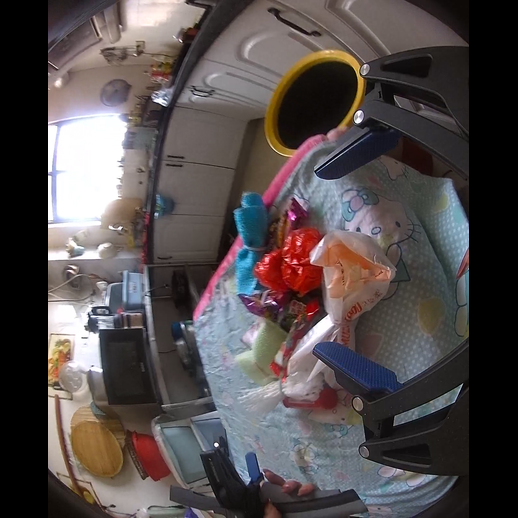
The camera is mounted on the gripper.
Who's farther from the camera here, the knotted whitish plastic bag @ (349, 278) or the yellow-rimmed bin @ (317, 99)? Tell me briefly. My answer is the yellow-rimmed bin.
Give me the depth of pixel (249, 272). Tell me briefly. 12.0 inches.
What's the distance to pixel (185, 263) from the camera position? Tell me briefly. 64.7 inches from the camera.
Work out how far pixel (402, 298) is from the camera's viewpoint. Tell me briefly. It's 5.6 inches away.
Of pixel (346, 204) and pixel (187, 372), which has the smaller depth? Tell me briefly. Pretty sure it's pixel (346, 204).
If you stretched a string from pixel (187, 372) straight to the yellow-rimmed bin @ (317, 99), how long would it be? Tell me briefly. Roughly 59.4 inches.
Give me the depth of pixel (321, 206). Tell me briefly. Pixel (321, 206) sits about 9.0 inches away.
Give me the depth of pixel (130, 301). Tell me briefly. It's 45.4 inches away.
